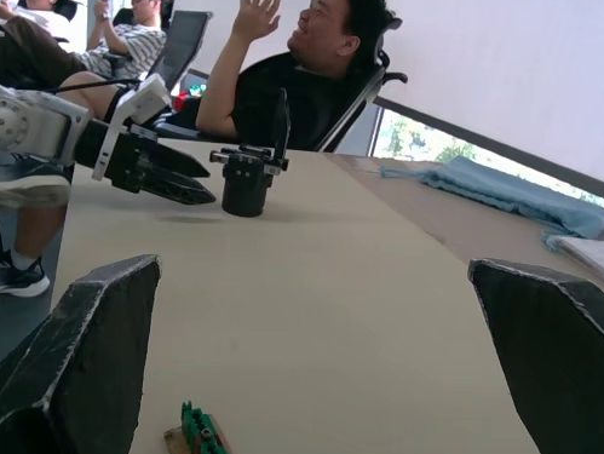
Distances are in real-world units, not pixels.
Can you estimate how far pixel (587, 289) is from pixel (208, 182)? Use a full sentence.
The 3D distance between pixel (208, 182) and pixel (587, 289) comes to 53.7 cm.

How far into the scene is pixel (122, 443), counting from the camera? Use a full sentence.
The distance from the camera to pixel (122, 443) is 7.8 cm.

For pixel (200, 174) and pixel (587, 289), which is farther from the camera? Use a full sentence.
Between pixel (587, 289) and pixel (200, 174), the one that lies farther from the camera is pixel (200, 174).

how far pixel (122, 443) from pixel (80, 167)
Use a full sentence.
In the real scene, pixel (122, 443) and pixel (80, 167) are separated by 52.4 cm, point to point.

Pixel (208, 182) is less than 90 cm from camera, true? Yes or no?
Yes

